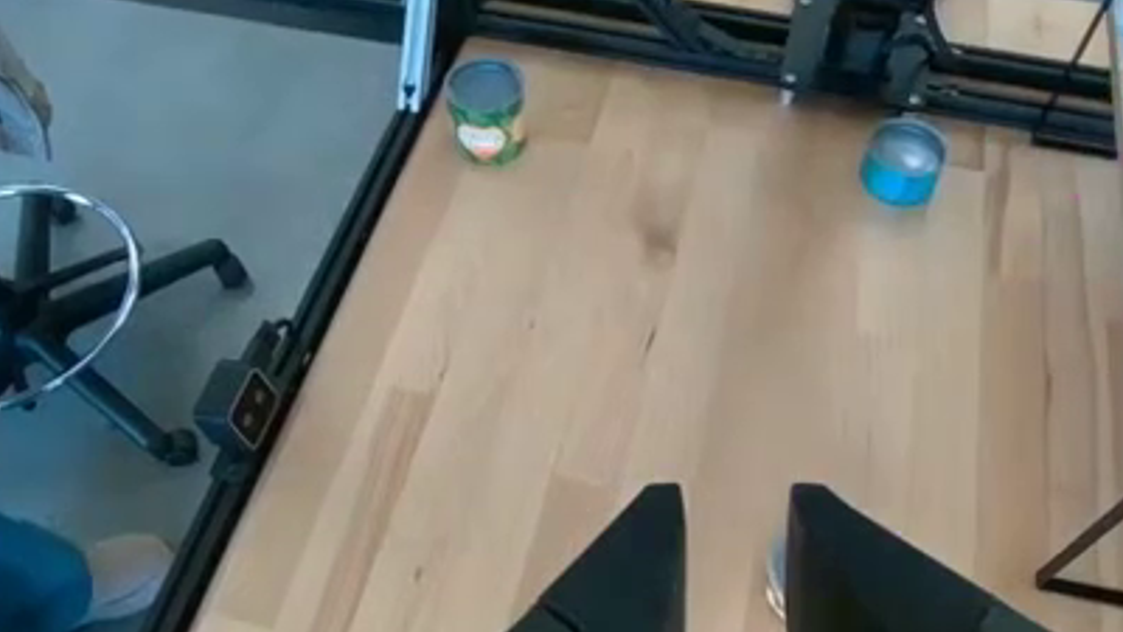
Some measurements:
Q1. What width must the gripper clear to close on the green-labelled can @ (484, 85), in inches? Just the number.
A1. 2.2

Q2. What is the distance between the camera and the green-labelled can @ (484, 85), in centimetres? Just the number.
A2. 72.2

